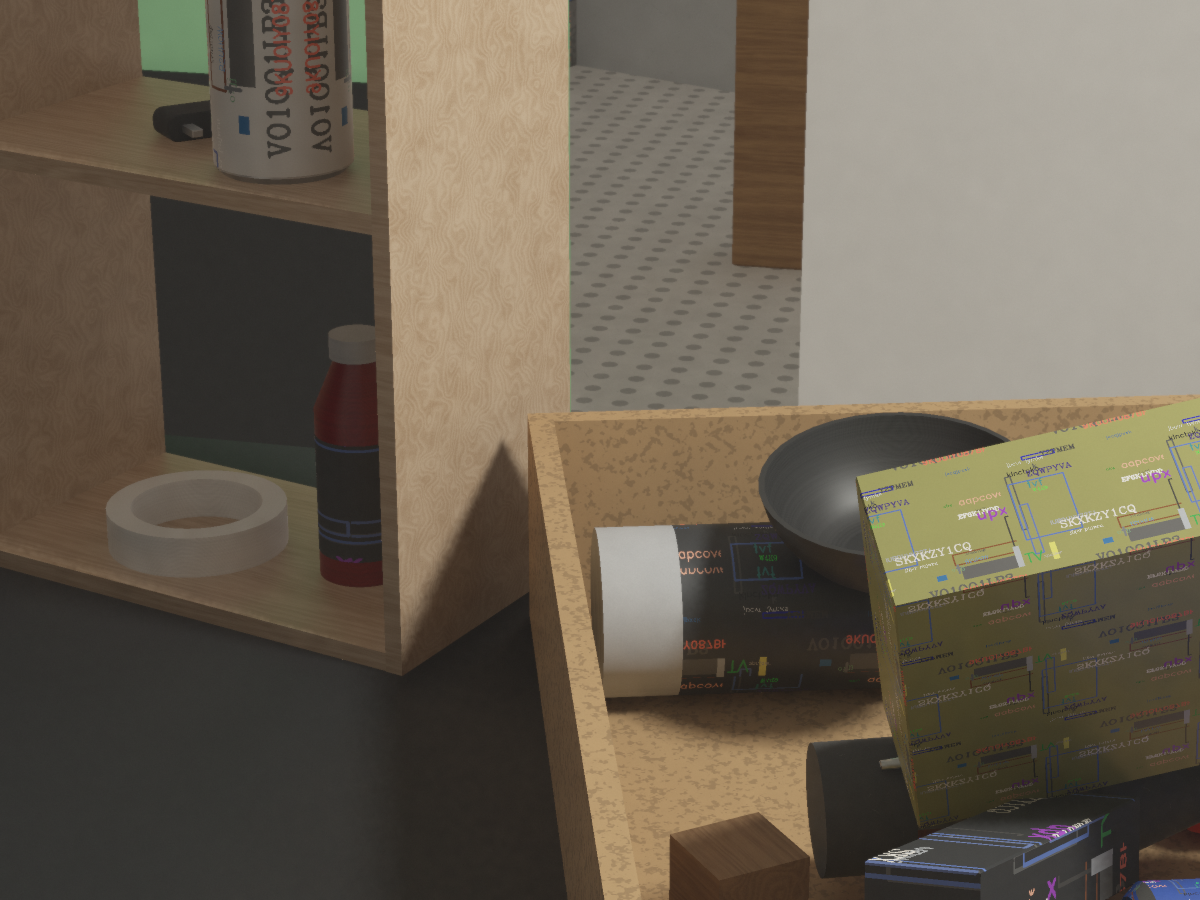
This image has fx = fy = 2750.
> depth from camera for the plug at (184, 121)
4.9ft
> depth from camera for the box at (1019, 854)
3.4ft
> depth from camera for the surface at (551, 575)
4.3ft
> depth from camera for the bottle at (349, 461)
5.0ft
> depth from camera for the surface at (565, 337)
5.1ft
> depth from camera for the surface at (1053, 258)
8.3ft
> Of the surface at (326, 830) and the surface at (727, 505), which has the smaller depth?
The surface at (326, 830)
